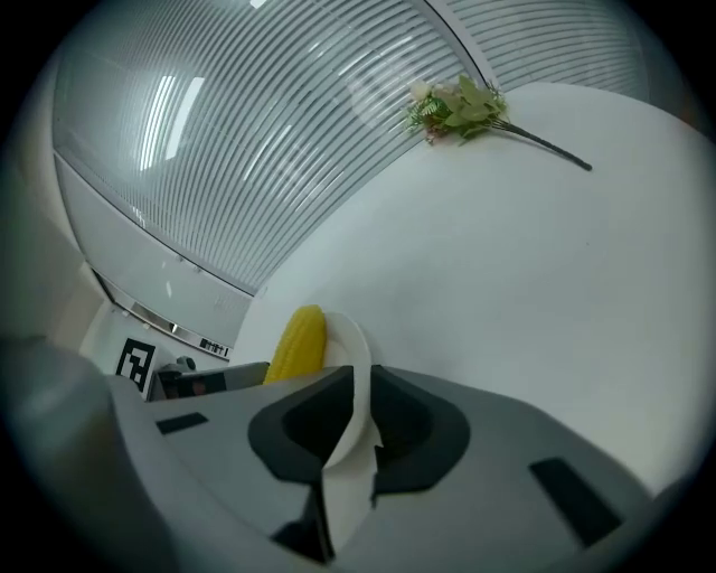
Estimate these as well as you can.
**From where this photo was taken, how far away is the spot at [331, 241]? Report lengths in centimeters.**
I'd estimate 33.1 cm.

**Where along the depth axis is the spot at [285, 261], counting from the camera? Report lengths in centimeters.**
The camera is 53.5 cm from the spot at [285, 261].

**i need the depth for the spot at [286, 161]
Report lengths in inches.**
The spot at [286, 161] sits about 13.6 in away.

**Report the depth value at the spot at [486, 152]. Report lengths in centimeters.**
About 14.9 cm.

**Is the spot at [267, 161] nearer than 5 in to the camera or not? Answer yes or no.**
No.

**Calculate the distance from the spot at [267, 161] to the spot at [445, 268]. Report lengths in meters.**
Somewhere around 0.470 m.

